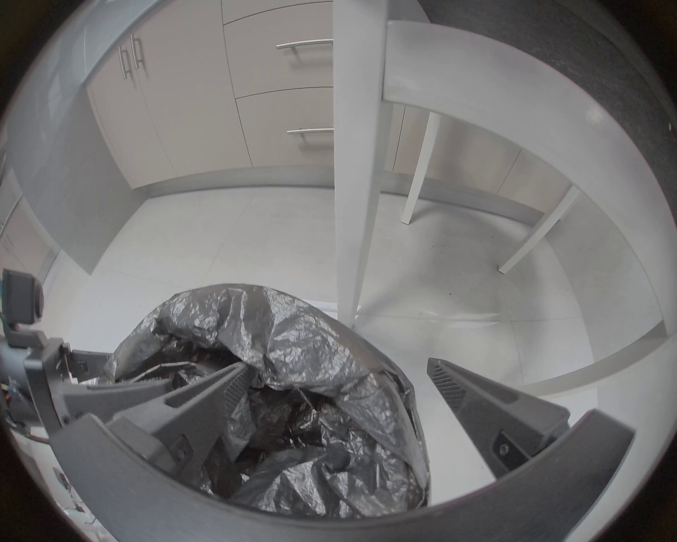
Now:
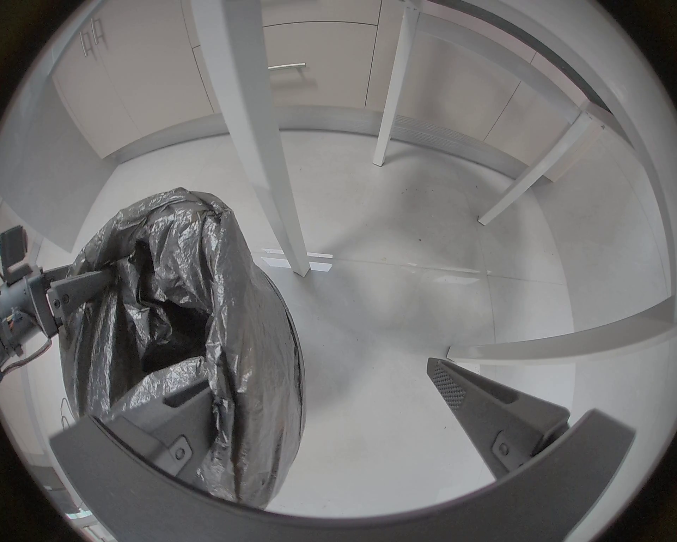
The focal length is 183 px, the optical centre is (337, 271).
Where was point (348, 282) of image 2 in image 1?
[390, 337]
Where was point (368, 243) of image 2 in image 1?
[405, 299]
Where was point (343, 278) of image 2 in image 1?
[385, 334]
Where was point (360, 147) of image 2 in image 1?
[388, 206]
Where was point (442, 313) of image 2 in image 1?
[475, 361]
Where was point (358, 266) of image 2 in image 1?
[398, 322]
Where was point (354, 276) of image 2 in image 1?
[395, 331]
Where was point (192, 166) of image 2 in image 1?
[228, 214]
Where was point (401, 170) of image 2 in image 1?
[426, 227]
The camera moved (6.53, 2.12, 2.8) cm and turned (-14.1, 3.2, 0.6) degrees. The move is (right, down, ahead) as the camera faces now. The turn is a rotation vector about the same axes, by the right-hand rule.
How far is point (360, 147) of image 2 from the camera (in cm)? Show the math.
Match in image 1: (388, 206)
Lens distortion: too large to triangulate
Estimated depth: about 48.0 cm
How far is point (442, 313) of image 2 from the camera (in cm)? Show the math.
Match in image 1: (475, 361)
Lens distortion: too large to triangulate
Estimated depth: about 32.8 cm
